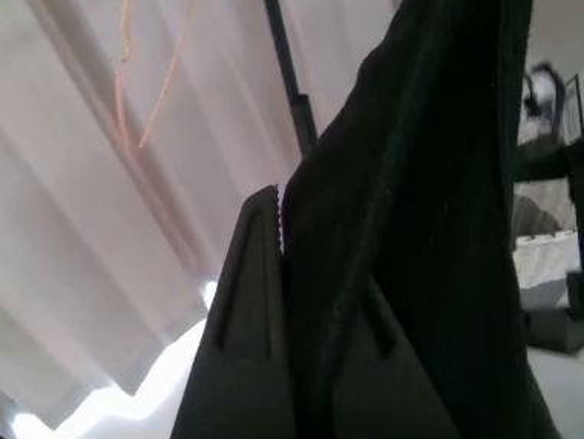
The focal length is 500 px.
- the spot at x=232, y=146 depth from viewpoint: 1.161m.
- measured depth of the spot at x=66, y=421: 1.234m.
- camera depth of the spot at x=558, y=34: 1.490m.
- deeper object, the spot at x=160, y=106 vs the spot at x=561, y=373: The spot at x=561, y=373.
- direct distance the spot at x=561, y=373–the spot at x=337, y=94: 0.828m.
